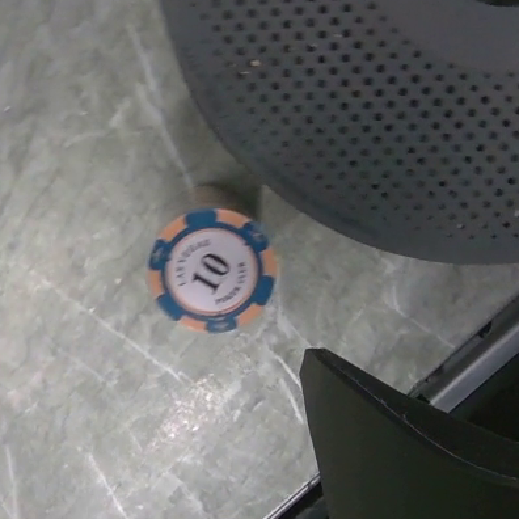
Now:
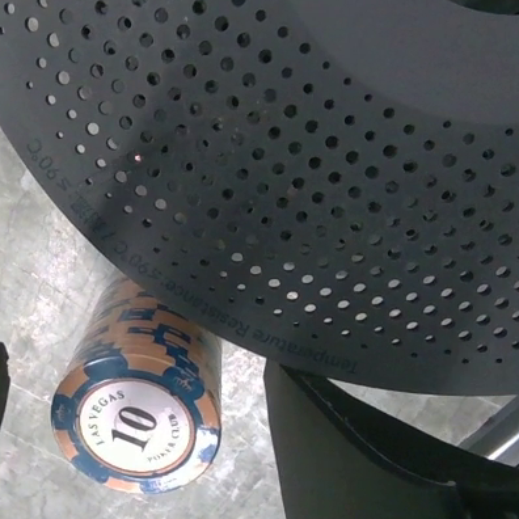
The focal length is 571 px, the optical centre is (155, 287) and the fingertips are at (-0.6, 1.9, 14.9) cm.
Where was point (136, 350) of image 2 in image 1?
[224, 208]
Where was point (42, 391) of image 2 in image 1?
[92, 300]
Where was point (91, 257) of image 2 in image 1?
[156, 188]
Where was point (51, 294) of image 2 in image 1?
[116, 216]
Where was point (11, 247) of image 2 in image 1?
[91, 173]
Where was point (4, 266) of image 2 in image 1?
[81, 189]
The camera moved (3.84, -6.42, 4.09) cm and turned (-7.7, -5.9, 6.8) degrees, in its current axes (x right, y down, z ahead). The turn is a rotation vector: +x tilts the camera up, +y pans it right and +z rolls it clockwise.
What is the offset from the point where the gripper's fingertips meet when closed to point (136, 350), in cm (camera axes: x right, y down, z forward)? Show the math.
In image 1: (224, 208)
Lens distortion: small
Corrected for the turn = (224, 208) rotated by (7.7, 5.9, -6.8) degrees = (272, 114)
Disparity in y = 114 - 350 = -236 px
Pixels from centre = 114 - 287 = -173 px
Depth = (focal length * move down - pixels from centre * move ahead) / disparity = (571 * (-6.42) - (-173) * 4.09) / (-236) = (-3665.82 - (-707.57)) / (-236) = -2958.25 / (-236) = 12.5 cm
Right of the camera = (x - centre x) * depth / focal length = (136 - 155) * 12.5 / 571 = -0.4 cm
Down from the camera = (y - centre y) * depth / focal length = (350 - 287) * 12.5 / 571 = 1.4 cm
Offset = (right, down, depth) - fingertips = (-0.4, 1.4, 12.5) - (-0.6, 1.9, 14.9) = (0.2, -0.5, -2.4) cm
Between the fingers? no
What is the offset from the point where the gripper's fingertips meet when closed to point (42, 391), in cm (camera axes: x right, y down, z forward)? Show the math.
In image 1: (92, 300)
Lens distortion: small
Corrected for the turn = (92, 300) rotated by (7.7, 5.9, -6.8) degrees = (148, 227)
Disparity in y = 227 - 391 = -164 px
Pixels from centre = 227 - 287 = -60 px
Depth = (focal length * move down - pixels from centre * move ahead) / disparity = (571 * (-6.42) - (-60) * 4.09) / (-164) = (-3665.82 - (-245.4)) / (-164) = -3420.42 / (-164) = 20.9 cm
Right of the camera = (x - centre x) * depth / focal length = (42 - 155) * 20.9 / 571 = -4.1 cm
Down from the camera = (y - centre y) * depth / focal length = (391 - 287) * 20.9 / 571 = 3.8 cm
Offset = (right, down, depth) - fingertips = (-4.1, 3.8, 20.9) - (-0.6, 1.9, 14.9) = (-3.5, 1.9, 6.0) cm
Between the fingers? no
